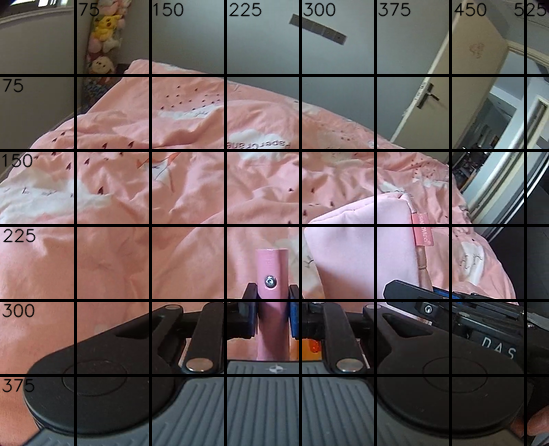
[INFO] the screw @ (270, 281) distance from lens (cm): 13.2
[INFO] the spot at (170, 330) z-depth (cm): 7.8
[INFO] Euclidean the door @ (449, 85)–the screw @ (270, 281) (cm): 241.3
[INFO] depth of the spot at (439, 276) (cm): 47.7
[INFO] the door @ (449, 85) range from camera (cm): 155.5
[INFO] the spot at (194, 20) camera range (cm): 129.0
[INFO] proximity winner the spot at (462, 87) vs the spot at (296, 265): spot at (296, 265)
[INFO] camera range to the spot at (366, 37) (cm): 144.8
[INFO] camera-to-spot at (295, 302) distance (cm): 11.3
